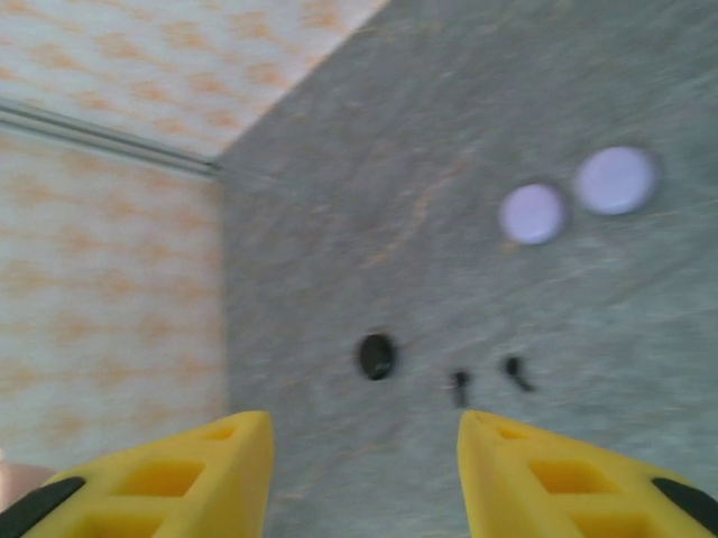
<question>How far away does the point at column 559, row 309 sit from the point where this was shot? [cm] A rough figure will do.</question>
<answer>Roughly 35 centimeters.</answer>
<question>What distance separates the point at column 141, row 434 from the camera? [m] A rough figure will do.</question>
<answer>The point at column 141, row 434 sits about 0.71 meters away.</answer>
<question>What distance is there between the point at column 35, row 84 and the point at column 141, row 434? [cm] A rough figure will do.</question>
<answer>~57 centimeters</answer>
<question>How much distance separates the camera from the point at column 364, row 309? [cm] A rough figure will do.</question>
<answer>51 centimeters from the camera.</answer>
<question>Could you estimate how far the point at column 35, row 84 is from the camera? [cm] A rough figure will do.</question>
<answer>Maybe 65 centimeters.</answer>
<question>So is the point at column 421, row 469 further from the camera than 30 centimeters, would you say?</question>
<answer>yes</answer>
